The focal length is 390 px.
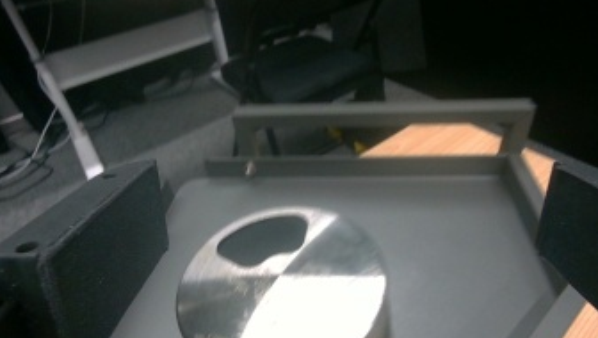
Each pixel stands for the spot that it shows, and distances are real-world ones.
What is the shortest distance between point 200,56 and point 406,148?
2.79m

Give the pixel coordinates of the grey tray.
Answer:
(465,253)

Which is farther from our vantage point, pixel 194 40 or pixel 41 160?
pixel 194 40

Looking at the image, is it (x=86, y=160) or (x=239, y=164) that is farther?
(x=86, y=160)

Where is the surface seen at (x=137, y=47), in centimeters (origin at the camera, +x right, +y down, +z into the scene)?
(-99.9, -75.8, 244.2)

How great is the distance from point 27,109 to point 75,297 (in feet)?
9.39

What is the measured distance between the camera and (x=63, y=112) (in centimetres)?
233.8

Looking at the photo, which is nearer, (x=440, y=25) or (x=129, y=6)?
(x=440, y=25)

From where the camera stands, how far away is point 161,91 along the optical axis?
108.46 inches

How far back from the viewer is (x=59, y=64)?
7.508 ft

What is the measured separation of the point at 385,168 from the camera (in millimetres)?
392

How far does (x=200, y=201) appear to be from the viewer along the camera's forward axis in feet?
1.28

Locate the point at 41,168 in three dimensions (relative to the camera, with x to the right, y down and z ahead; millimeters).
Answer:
(-1399, -4, 2153)

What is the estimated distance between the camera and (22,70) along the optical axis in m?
2.33

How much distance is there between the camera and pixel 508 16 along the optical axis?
86.5 centimetres

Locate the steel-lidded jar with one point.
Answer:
(285, 310)

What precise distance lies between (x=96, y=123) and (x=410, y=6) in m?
2.06

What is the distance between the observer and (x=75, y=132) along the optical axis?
230.2 centimetres

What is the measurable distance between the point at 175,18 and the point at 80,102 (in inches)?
34.91
